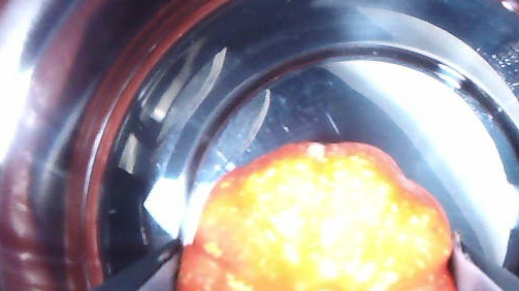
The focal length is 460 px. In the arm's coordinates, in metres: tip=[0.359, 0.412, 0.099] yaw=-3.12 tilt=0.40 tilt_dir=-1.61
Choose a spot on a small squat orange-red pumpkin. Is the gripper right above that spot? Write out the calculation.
Small squat orange-red pumpkin: pixel (319, 257)
Where the gripper would land: (316, 251)
Error right in the image: about 0.000 m
Error up in the image: about 0.003 m
Image right, in the arm's axes = (cos(yaw), sin(yaw)) = (cos(-3.12), sin(-3.12)) = (-1.000, -0.022)
Image up, in the arm's axes = (-sin(yaw), cos(yaw)) = (0.022, -1.000)
Move = error right * image right + error up * image up = 0.000 * (-1.000, -0.022) + 0.003 * (0.022, -1.000) = (0.000, -0.003) m
New position = tip + move = (0.359, 0.412) + (0.000, -0.003) = (0.359, 0.409) m
Distance to move = sqrt(0.000^2 + (-0.003)^2) = 0.003 m
Lined up (within 0.02 m)? 0.003 < 0.02, so yes
